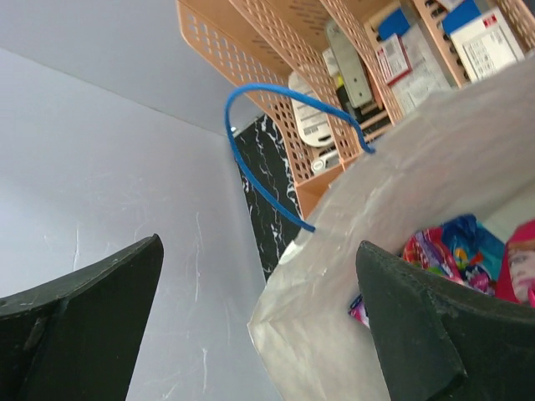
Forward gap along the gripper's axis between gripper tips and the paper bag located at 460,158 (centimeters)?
The approach depth from the fingertips to the paper bag located at 460,158 is about 13.4cm.
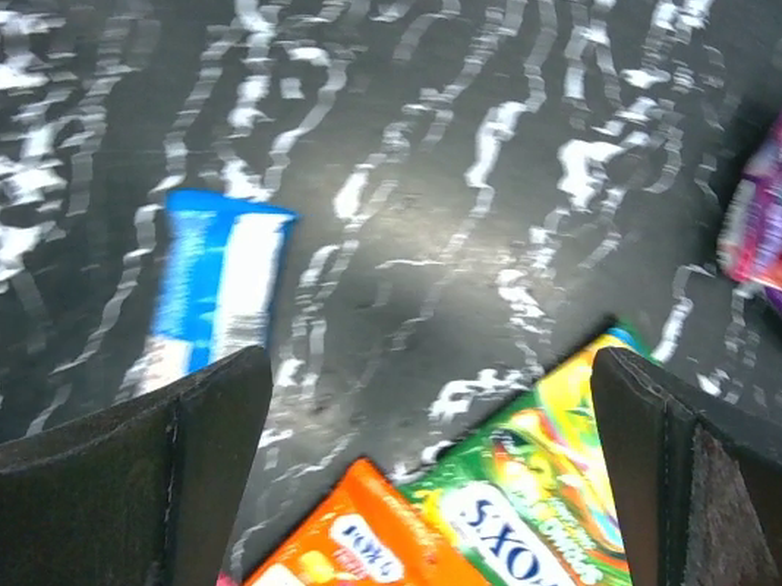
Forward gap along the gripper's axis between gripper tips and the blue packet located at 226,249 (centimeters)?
The approach depth from the fingertips to the blue packet located at 226,249 is about 11.6cm.
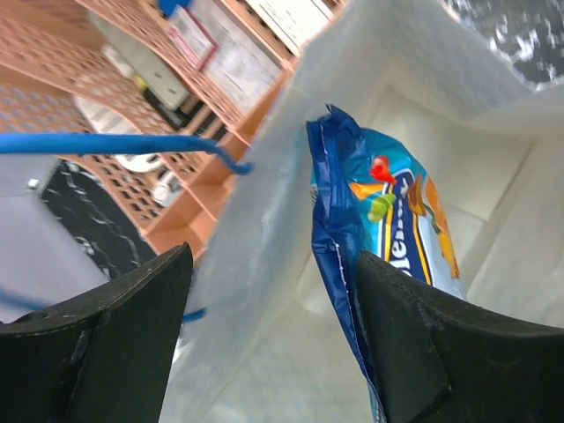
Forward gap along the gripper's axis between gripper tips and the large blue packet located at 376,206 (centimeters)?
The approach depth from the fingertips to the large blue packet located at 376,206 is about 2.6cm.
